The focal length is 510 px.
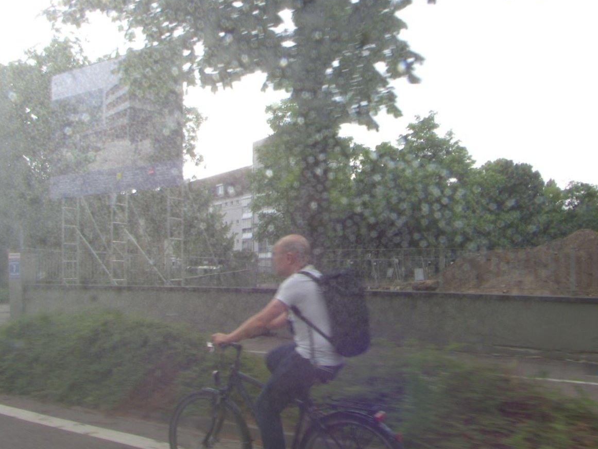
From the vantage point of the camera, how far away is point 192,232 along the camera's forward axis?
103 ft

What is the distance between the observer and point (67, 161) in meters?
14.4

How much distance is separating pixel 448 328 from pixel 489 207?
211ft

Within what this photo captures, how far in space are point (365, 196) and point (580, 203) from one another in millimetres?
43494

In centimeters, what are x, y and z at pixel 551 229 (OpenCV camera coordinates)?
(3638, 74, 7531)

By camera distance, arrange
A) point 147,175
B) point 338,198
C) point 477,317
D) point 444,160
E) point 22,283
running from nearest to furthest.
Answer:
1. point 338,198
2. point 477,317
3. point 147,175
4. point 22,283
5. point 444,160

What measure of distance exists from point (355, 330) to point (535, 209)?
70812 mm

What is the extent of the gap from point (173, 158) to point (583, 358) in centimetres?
955

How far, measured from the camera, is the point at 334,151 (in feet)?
18.9

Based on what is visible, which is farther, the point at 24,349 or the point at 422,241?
the point at 422,241

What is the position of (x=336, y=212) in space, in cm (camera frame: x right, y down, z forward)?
(40, -12, 551)

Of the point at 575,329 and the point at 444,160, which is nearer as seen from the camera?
the point at 575,329

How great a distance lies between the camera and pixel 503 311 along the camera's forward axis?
836 cm

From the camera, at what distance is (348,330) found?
2.81 metres

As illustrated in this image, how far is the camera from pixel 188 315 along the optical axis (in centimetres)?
1135

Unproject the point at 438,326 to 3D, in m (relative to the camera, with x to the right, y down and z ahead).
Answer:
(2.41, 1.70, 8.81)

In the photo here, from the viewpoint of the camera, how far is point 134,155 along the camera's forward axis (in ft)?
43.4

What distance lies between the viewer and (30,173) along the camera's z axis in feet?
81.8

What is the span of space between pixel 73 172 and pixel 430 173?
78.6 feet

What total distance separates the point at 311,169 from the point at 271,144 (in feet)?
1.72

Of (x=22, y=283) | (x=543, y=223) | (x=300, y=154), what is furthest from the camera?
(x=543, y=223)

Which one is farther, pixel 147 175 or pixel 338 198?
pixel 147 175

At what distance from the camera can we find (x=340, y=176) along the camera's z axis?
5.95 m
